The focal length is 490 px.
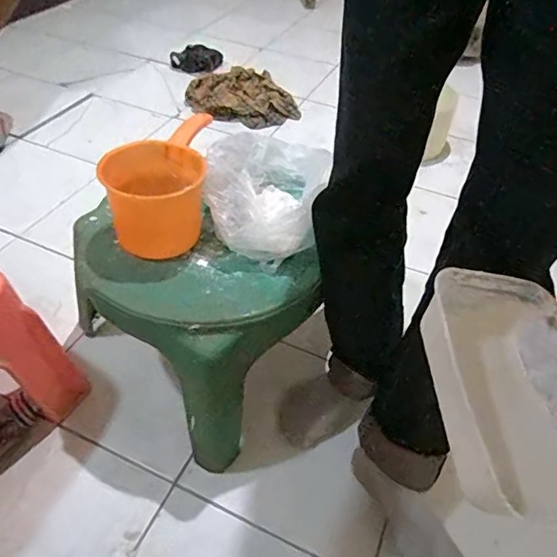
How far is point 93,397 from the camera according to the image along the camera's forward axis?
0.816 m

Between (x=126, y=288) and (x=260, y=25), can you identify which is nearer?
(x=126, y=288)

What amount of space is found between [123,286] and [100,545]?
34.6 cm

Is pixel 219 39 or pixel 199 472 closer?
pixel 199 472

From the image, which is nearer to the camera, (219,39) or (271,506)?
(271,506)

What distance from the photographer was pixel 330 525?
0.697 meters

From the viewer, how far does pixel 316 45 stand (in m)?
2.029

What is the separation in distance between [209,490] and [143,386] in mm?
204

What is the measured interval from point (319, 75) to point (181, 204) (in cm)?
158.2

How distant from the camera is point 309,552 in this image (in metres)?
0.679

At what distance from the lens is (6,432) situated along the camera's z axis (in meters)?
0.733

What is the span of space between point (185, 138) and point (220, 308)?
26.6cm

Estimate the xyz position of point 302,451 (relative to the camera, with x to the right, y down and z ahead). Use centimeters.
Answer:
(3.6, 26.0, 75.5)

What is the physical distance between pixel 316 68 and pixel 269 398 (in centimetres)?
162.9

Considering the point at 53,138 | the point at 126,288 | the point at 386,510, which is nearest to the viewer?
the point at 126,288

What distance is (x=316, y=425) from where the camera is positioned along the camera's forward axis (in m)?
0.771

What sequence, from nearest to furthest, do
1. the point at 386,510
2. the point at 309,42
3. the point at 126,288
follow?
the point at 126,288 → the point at 386,510 → the point at 309,42

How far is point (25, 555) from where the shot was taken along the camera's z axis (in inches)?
25.99

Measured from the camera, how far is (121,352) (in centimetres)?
87.0

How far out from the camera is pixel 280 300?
641mm

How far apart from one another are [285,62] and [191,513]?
180.2 centimetres

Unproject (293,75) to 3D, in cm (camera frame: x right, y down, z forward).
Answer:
(6.2, -84.1, 202.1)

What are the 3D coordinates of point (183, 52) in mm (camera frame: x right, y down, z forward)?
(-322, -766, 1661)
